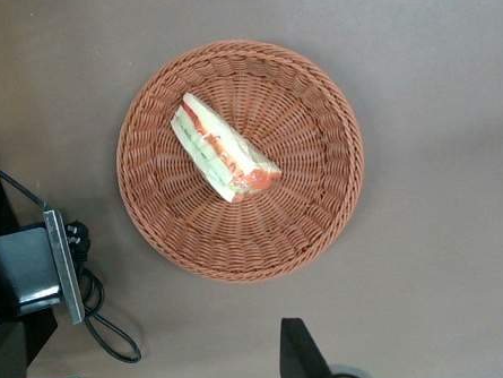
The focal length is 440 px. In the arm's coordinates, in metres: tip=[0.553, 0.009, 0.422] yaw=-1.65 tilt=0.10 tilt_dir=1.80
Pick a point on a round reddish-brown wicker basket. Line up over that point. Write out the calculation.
Round reddish-brown wicker basket: pixel (268, 91)
Going straight down, the gripper lands at: (227, 170)
Gap right in the image ≈ 0.046 m
Gap up in the image ≈ 0.081 m
Image right, in the arm's axes = (cos(yaw), sin(yaw)) = (cos(-1.65), sin(-1.65)) = (-0.079, -0.997)
Image up, in the arm's axes = (-sin(yaw), cos(yaw)) = (0.997, -0.079)
Move = gap right * image right + gap up * image up = 0.046 * (-0.079, -0.997) + 0.081 * (0.997, -0.079) = (0.077, -0.052) m
Goal = tip + move = (0.553, 0.009) + (0.077, -0.052) = (0.630, -0.043) m
Length of the move = sqrt(0.077^2 + (-0.052)^2) = 0.093 m
Lined up to begin with (within 0.02 m)? 0.093 >= 0.02, so no
